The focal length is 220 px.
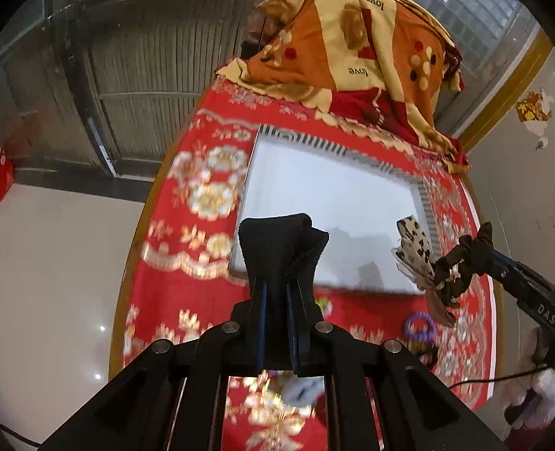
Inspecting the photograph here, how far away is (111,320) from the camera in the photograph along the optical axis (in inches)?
31.91

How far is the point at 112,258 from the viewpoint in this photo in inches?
36.81

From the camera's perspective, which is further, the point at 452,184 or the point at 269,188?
the point at 452,184

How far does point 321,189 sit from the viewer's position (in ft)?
1.112

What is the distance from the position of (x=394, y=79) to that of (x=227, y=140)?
45.5cm

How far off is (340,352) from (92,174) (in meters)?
1.614

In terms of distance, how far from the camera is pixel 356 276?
28.9 centimetres

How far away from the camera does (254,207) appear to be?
29.8cm

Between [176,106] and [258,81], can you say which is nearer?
[258,81]

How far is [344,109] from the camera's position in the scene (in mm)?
445

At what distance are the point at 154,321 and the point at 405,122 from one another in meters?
0.679

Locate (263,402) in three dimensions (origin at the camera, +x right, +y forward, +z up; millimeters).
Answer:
(-15, 196, -198)

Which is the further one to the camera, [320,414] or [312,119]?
[312,119]

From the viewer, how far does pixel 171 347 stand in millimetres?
64

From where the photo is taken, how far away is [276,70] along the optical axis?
439 mm

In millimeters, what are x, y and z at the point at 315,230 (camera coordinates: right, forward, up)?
(26, 153, -4)

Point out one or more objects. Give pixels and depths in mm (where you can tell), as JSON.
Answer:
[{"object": "black cloth hair band", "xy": [281, 244]}, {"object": "purple beaded bracelet", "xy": [419, 325]}, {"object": "scrunchie", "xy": [448, 267], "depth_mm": 159}]

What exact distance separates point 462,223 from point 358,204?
0.350 meters
